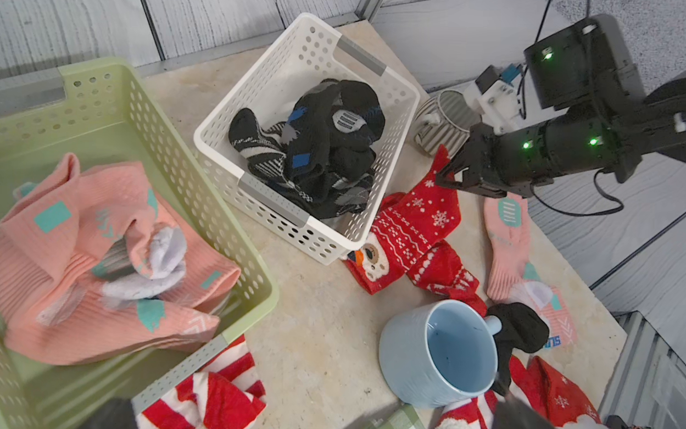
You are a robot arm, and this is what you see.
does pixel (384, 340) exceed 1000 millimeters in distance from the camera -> no
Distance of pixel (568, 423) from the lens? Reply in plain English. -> Seen from the camera, pixel (568, 423) lies at a depth of 492 millimeters.
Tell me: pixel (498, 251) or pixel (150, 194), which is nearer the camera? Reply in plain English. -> Between pixel (498, 251) and pixel (150, 194), the one that comes first in depth is pixel (150, 194).
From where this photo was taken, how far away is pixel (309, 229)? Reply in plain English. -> Relative to the camera, pixel (309, 229) sits at a depth of 397 millimeters.
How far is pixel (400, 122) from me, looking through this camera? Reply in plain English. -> The depth at pixel (400, 122) is 544 millimeters.
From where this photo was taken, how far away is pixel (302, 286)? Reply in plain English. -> The camera is separated from pixel (302, 286) by 431 millimeters.
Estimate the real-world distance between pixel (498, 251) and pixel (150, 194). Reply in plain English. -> Between pixel (498, 251) and pixel (150, 194), the distance is 499 millimeters.
